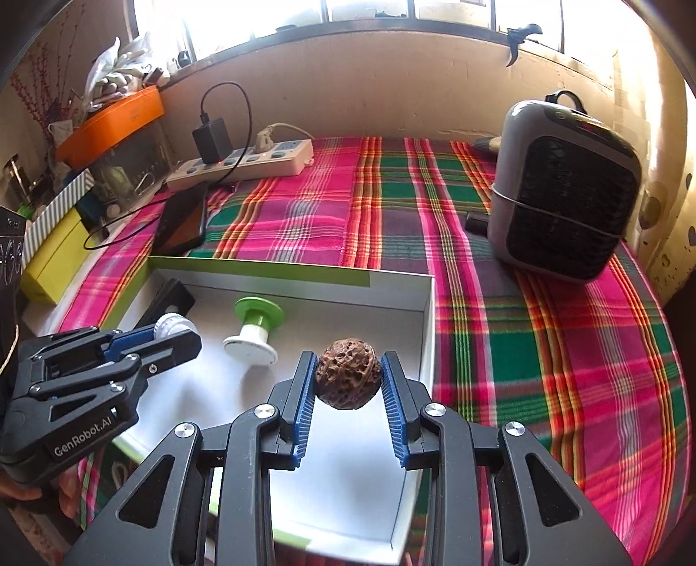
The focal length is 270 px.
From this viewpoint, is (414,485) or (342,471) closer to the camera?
(414,485)

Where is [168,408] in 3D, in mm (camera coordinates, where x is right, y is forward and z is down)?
(-124, 143, 81)

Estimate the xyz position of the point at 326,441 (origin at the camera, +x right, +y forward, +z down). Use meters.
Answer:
(-0.011, 0.128, 0.081)

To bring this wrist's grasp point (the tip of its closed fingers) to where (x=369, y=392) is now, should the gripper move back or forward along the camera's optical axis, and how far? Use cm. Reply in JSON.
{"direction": "back", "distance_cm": 2.2}

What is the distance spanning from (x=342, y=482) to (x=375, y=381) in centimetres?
6.2

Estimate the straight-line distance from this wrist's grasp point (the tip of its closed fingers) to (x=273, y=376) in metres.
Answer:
0.055

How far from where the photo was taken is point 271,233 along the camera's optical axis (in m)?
0.246

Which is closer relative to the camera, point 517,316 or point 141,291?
point 517,316

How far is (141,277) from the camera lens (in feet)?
0.625

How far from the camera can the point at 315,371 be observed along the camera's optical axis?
0.363 feet

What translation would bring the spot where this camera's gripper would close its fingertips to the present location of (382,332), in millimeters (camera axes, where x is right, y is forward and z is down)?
(22, 36, -11)

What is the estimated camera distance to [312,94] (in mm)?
374

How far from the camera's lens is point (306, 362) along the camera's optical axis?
4.28 inches

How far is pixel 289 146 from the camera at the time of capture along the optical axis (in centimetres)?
33.9

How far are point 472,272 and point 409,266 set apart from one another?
0.168 ft

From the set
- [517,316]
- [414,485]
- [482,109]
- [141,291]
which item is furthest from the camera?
[482,109]

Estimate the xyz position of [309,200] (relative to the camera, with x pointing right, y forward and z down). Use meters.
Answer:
(-0.039, 0.275, -0.099)

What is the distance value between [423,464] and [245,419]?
2.24 inches

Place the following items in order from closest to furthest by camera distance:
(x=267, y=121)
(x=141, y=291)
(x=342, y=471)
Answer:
(x=342, y=471), (x=141, y=291), (x=267, y=121)

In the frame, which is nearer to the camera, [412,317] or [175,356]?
[175,356]

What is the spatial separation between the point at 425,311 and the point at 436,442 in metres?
0.103

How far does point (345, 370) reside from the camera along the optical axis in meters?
0.106

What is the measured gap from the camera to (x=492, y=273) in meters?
0.188

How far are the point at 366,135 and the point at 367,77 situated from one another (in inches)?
4.40

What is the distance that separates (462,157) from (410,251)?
0.232 metres

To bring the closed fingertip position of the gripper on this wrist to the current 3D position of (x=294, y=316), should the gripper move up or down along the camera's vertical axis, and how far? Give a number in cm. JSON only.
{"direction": "up", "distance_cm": 2.0}

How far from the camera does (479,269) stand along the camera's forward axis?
193 millimetres
